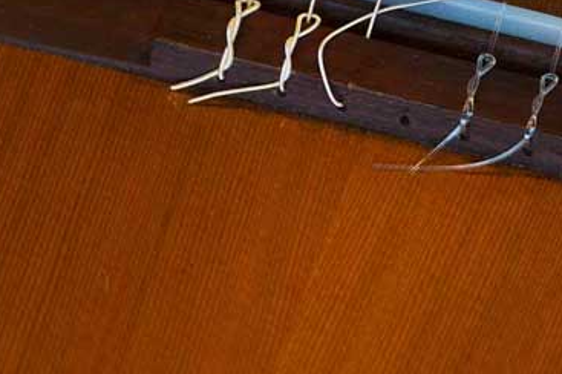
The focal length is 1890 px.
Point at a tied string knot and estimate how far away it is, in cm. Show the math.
Location: (293, 42)
Opposite edges: (279, 91), (310, 14)
Size in the image = sqrt((310 - 279)^2 + (91 - 14)^2) = 83 px
Real size: about 1.4 cm
Depth = focal length * real size / size in the image = 1890 * 1.4 / 83 = 31.9 cm
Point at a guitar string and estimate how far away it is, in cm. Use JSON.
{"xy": [480, 63], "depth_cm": 32.8}
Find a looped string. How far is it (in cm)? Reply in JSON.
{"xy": [250, 0], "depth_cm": 33.2}
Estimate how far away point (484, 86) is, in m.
0.326
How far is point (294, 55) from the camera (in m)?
0.328
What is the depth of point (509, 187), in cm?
33.7
